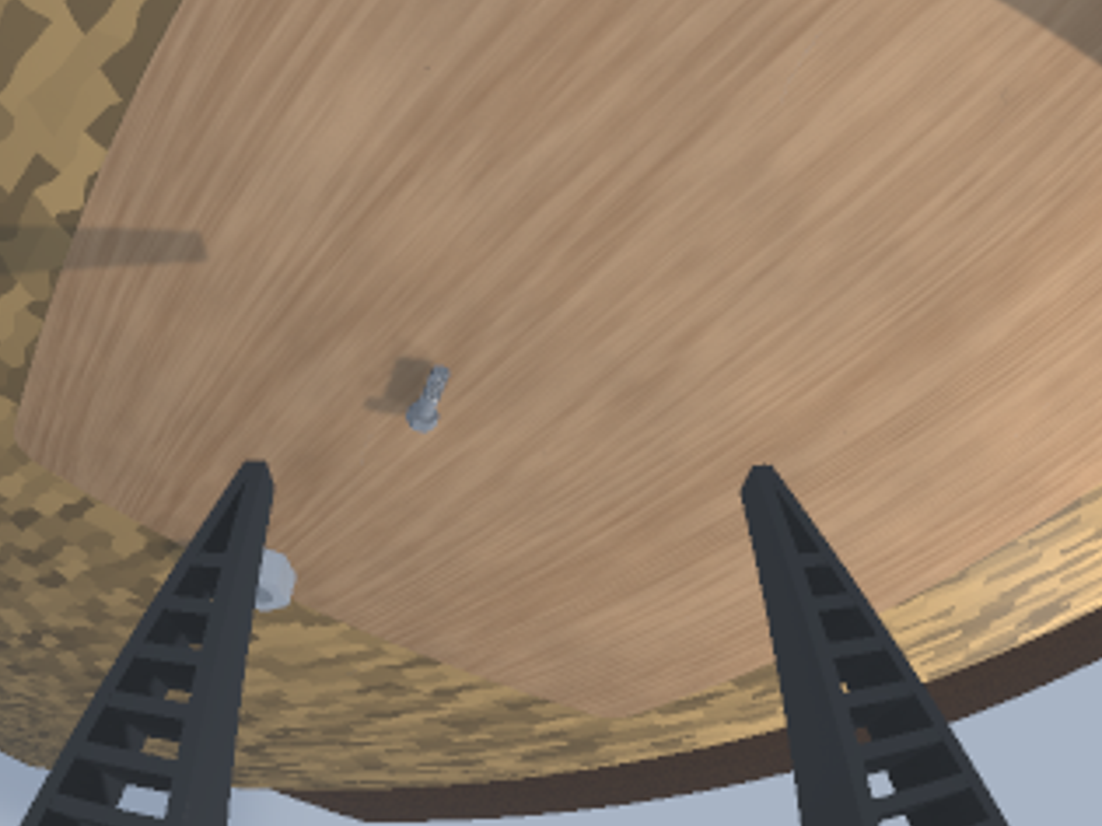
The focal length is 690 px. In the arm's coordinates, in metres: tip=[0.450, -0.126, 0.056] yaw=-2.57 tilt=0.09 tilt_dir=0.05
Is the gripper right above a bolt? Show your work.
Bolt: at (425, 400)
Spot straight below the gripper: (523, 262)
Offset right in the picture ≈ -0.028 m
Offset up in the picture ≈ -0.050 m
Picture right, in the arm's axes = (cos(yaw), sin(yaw)) = (cos(-2.57), sin(-2.57)) = (-0.841, -0.541)
Picture up, in the arm's axes = (-sin(yaw), cos(yaw)) = (0.541, -0.841)
Move = offset right × picture right + offset up × picture up = -0.028 × (-0.841, -0.541) + (-0.050) × (0.541, -0.841) = (-0.004, 0.057) m
Target = tip + move = (0.450, -0.126) + (-0.004, 0.057) = (0.446, -0.069) m
Length of the move = √((-0.004)² + 0.057²) = 0.057 m
Lined up (within 0.02 m)? 0.057 ≥ 0.02, so no
